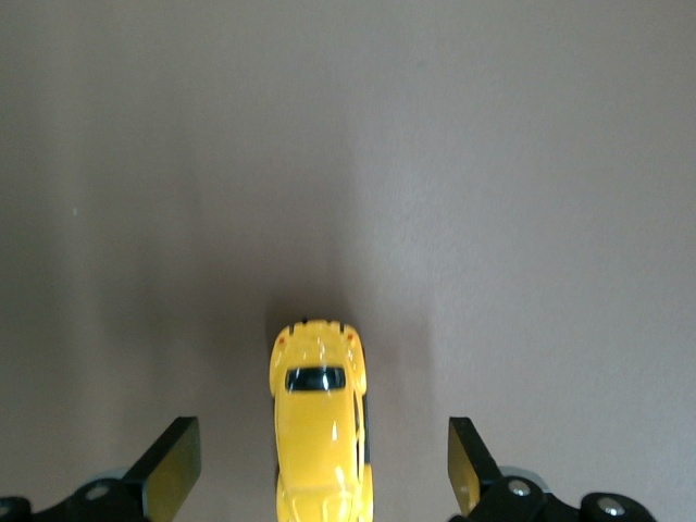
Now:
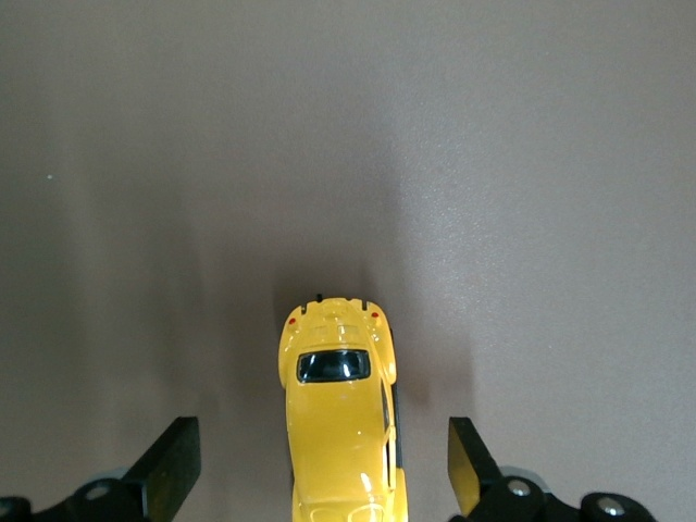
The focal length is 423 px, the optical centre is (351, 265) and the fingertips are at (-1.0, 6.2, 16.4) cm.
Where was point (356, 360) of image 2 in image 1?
[333, 375]
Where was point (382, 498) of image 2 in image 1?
[352, 487]
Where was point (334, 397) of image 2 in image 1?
[315, 405]
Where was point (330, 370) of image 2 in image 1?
[312, 382]
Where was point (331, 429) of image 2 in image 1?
[311, 431]
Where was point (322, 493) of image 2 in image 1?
[303, 483]
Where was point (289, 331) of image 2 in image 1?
[279, 349]
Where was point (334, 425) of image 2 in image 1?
[314, 428]
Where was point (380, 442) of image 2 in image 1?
[351, 442]
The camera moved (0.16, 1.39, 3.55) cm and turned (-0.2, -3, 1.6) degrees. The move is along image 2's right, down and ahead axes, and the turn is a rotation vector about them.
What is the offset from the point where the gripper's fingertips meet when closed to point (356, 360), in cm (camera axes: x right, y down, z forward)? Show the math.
Match in image 1: (333, 375)
Lens distortion: small, but there's too little parallax to triangulate reliably
Depth ≈ 15.7 cm
Right of the camera = (x - centre x) * depth / focal length = (356 - 351) * 15.7 / 423 = 0.2 cm
Down from the camera = (y - centre y) * depth / focal length = (360 - 265) * 15.7 / 423 = 3.5 cm
From the fingertips = (right, down, depth) - fingertips = (0.2, 3.5, 15.7) - (-1.0, 6.2, 16.4) = (1.2, -2.7, -0.7) cm
If I closed now, would that point be between the fingertips? no
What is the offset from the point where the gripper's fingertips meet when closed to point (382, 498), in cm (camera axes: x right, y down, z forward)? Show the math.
Match in image 1: (352, 487)
Lens distortion: small
With the camera's turn undone = (352, 487) rotated by (0.2, 3, -1.6) degrees = (380, 485)
Parallax in y = 485 - 498 = -13 px
Pixels from centre = 485 - 265 = 220 px
Depth = (focal length * move down - pixels from centre * move ahead) / parallax = (423 * 1.39 - 220 * 3.55) / (-13) = (587.97 - 781) / (-13) = -193.03 / (-13) = 14.8 cm
Right of the camera = (x - centre x) * depth / focal length = (382 - 351) * 14.8 / 423 = 1.1 cm
Down from the camera = (y - centre y) * depth / focal length = (498 - 265) * 14.8 / 423 = 8.2 cm
From the fingertips = (right, down, depth) - fingertips = (1.1, 8.2, 14.8) - (-1.0, 6.2, 16.4) = (2.1, 2.0, -1.6) cm
If I closed now, would that point be between the fingertips? no
